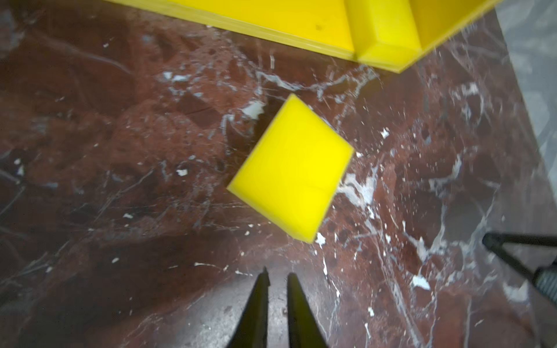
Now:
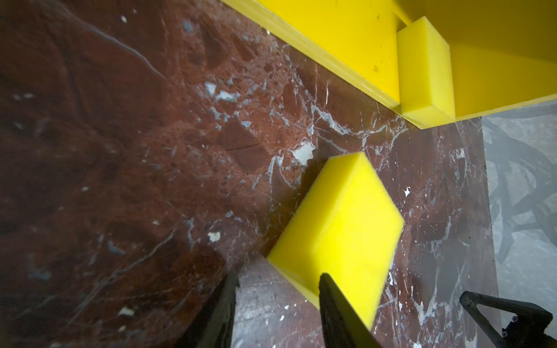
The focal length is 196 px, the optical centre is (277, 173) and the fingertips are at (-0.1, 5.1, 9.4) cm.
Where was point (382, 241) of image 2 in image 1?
[326, 163]
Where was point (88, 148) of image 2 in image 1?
[95, 122]
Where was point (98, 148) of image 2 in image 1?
[100, 122]
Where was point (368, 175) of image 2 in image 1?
[303, 113]
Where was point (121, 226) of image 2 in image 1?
[118, 165]
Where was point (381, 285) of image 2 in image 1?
[328, 198]
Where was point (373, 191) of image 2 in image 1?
[310, 124]
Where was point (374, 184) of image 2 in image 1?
[311, 118]
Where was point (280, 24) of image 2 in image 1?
[212, 16]
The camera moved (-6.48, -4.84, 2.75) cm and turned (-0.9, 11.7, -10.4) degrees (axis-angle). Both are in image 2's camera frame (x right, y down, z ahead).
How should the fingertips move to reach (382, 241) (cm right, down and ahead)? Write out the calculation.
Same point in image 1: (326, 163)
Lens distortion: small
Corrected for the turn = (326, 163) rotated by (0.9, -11.7, 10.4) degrees = (286, 165)
Shift in x = 286 − 382 = -96 px
Pixels from centre = 286 − 277 = 9 px
Depth = (focal length × move right − pixels from centre × move ahead) / shift = (196 × (-6.48) − 9 × 2.75) / (-96) = (-1270.08 − 24.75) / (-96) = -1294.83 / (-96) = 13.5 cm
Right of the camera ≈ 7.3 cm
Down from the camera ≈ 4.4 cm
From the fingertips = (right, down, depth) − fingertips = (7.3, 4.4, 13.5) − (-0.1, 5.1, 9.4) = (7.4, -0.7, 4.1) cm
Would the fingertips close on that exact spot? no
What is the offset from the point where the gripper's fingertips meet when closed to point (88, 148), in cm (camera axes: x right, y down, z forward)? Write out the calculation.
Same point in image 1: (95, 122)
Lens distortion: small
Corrected for the turn = (95, 122) rotated by (0.9, -11.7, 10.4) degrees = (18, 60)
Shift in y = 60 − 148 = -88 px
Pixels from centre = 60 − 173 = -113 px
Depth = (focal length × move down − pixels from centre × move ahead) / shift = (196 × (-4.84) − (-113) × 2.75) / (-88) = (-948.64 − (-310.75)) / (-88) = -637.89 / (-88) = 7.2 cm
Right of the camera = (x − centre x) × depth / focal length = (88 − 277) × 7.2 / 196 = -6.9 cm
Down from the camera = (y − centre y) × depth / focal length = (148 − 173) × 7.2 / 196 = -0.9 cm
From the fingertips = (right, down, depth) − fingertips = (-6.9, -0.9, 7.2) − (-0.1, 5.1, 9.4) = (-6.8, -6.0, -2.2) cm
Would the fingertips close on that exact spot? no
